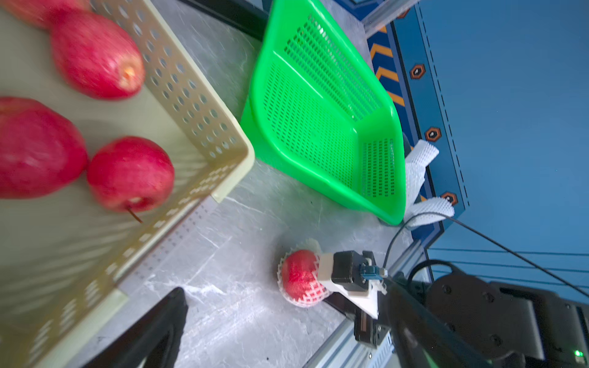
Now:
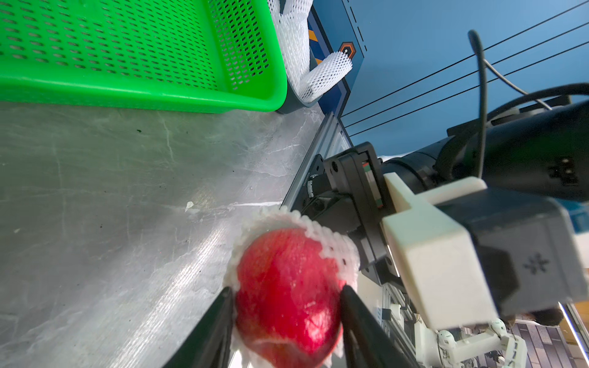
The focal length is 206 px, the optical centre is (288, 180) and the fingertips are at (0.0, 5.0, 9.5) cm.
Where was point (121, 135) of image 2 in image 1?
[304, 201]
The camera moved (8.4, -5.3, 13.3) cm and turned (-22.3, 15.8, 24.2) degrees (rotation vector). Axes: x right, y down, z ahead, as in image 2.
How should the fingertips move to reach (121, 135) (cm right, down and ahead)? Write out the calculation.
In image 1: (304, 201)
Lens distortion: small
Without the rotation = (304, 201) rotated by (22.3, -15.8, -24.2) degrees = (237, 124)
Shift in x = 237 − 121 = 116 px
Pixels from centre = 237 − 288 = -51 px
Depth = (focal length × move right − pixels from centre × move ahead) / shift = (206 × 8.4 − (-51) × 13.3) / 116 = (1730.4 − (-678.3)) / 116 = 2408.7 / 116 = 20.8 cm
Right of the camera ≈ -16.8 cm
Down from the camera ≈ -4.3 cm
Offset = (right, down, depth) − fingertips = (-16.8, -4.3, 20.8) − (0.0, 5.0, 9.5) = (-16.8, -9.3, 11.3) cm
Between the fingers? no
